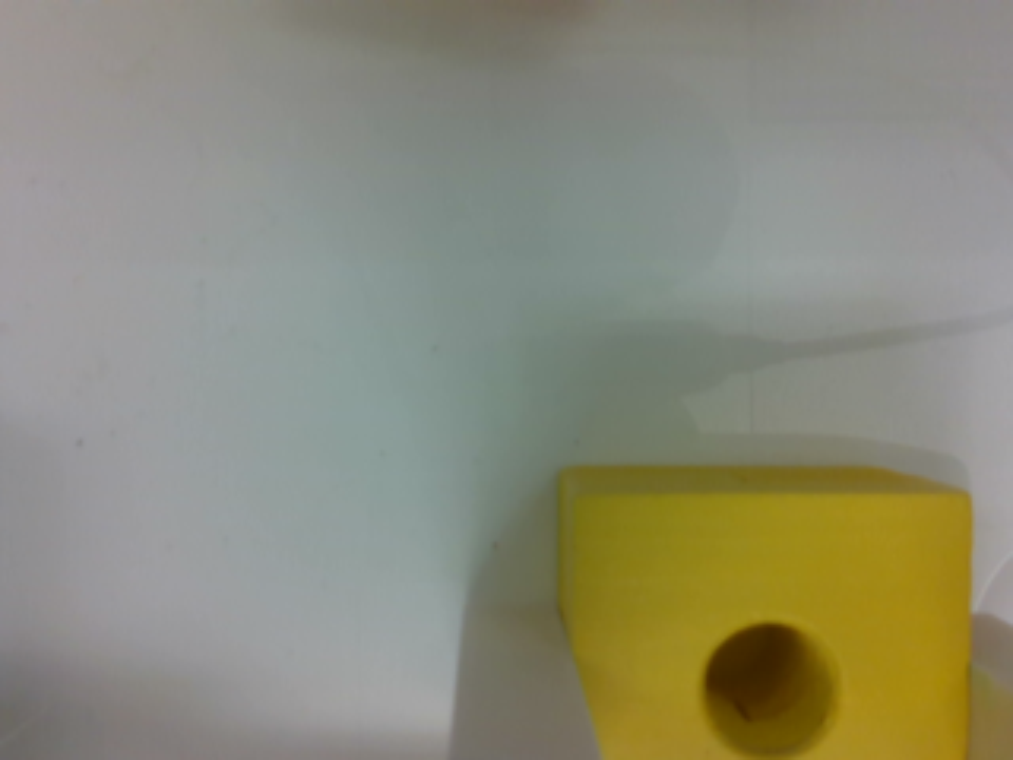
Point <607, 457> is 0 mm above the table.
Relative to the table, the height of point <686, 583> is 29 mm.
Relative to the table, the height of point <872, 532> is 29 mm.
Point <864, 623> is 29 mm above the table.
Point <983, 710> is 32 mm above the table.
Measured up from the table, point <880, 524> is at 29 mm.
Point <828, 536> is 29 mm above the table.
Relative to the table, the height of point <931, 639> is 29 mm.
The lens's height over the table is 151 mm.
